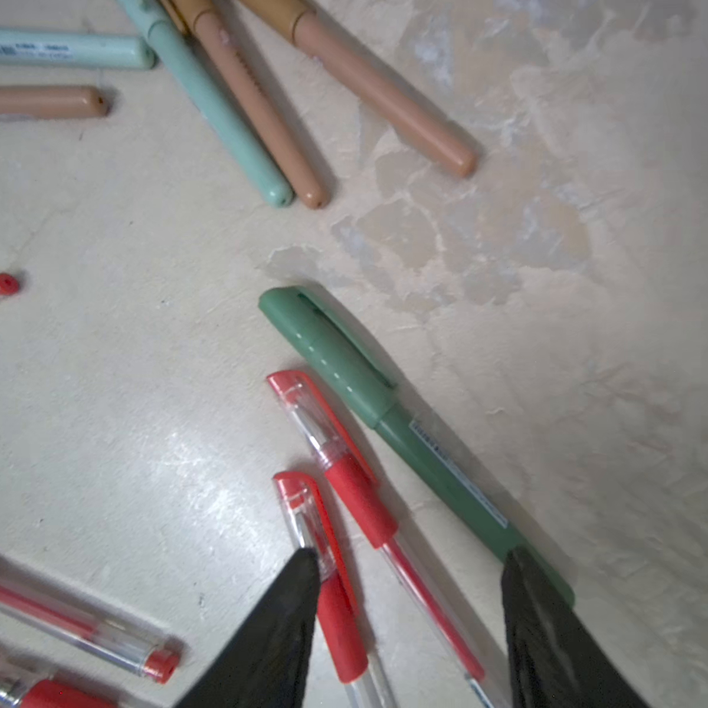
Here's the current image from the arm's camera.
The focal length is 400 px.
whats the distance to the dark green pen at (421,454) from the gripper fingers
~1.6 inches
